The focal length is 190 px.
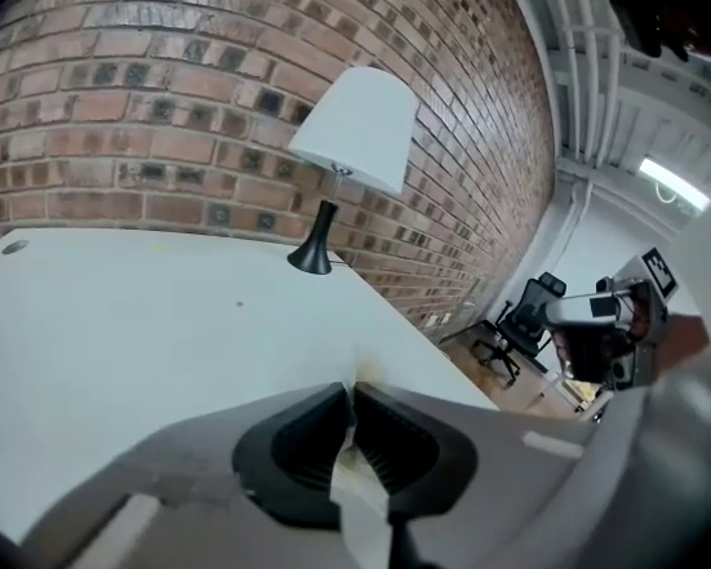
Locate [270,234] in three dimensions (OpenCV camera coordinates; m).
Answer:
(-0.197, -0.118, 0.422)

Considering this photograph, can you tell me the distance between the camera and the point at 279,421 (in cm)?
6.1

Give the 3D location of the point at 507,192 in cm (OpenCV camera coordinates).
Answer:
(96.9, -57.7, 100.7)

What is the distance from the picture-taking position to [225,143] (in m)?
0.27

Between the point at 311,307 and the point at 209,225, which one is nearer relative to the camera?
the point at 311,307

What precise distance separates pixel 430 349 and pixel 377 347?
4.02 inches

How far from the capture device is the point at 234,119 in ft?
0.84

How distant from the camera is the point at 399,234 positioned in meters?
0.67

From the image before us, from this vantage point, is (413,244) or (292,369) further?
(413,244)

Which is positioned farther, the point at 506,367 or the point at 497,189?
the point at 506,367

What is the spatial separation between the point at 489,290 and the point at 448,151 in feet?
6.19

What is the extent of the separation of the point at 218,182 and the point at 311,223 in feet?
0.76

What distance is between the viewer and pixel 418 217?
67.5cm

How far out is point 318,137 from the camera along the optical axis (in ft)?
0.76

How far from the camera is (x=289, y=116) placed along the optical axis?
1.003 feet

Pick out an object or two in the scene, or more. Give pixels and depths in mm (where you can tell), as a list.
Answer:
- lampshade (355,127): 230 mm
- brick wall (156,90)

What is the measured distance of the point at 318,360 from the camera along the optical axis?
19.5 cm

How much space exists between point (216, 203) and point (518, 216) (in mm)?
1976
